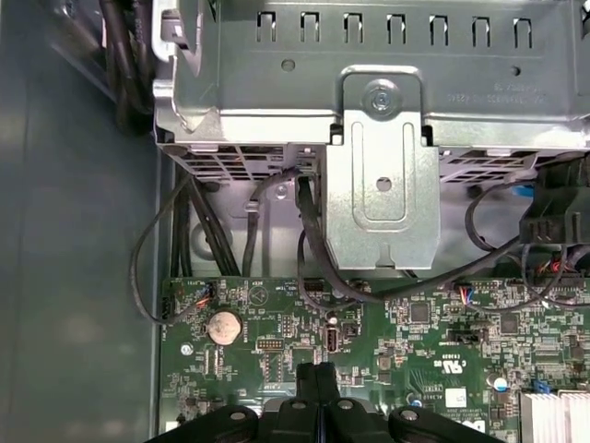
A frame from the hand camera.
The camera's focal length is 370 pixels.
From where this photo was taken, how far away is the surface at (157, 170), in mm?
226 mm
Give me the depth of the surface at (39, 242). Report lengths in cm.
12 cm
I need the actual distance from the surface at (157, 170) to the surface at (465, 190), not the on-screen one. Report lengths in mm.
207 mm
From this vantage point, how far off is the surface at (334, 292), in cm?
23 cm
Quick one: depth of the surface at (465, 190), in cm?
26 cm
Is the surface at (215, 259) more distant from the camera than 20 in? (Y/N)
N
